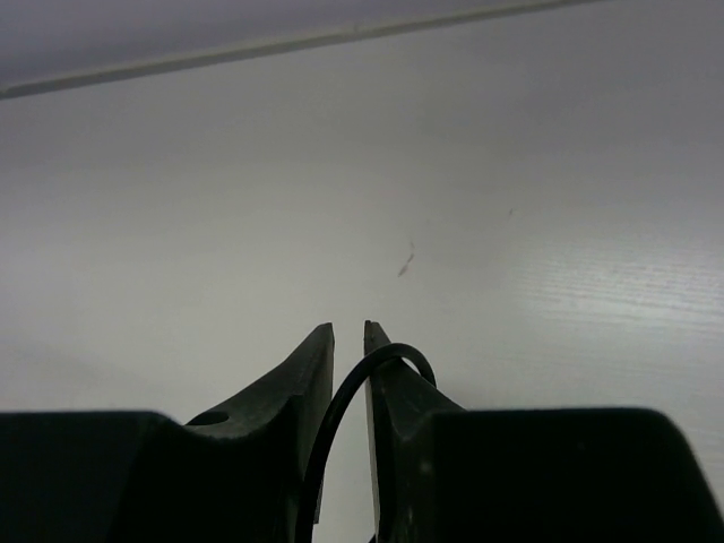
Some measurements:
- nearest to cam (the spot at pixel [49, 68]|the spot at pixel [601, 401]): The spot at pixel [601, 401].
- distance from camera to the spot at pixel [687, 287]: 251 millimeters.
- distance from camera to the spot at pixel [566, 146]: 293 millimeters.
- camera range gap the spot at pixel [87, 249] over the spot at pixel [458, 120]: 149 millimeters.
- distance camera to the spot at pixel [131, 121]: 484 millimeters.
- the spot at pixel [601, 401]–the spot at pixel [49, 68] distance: 708 millimeters.
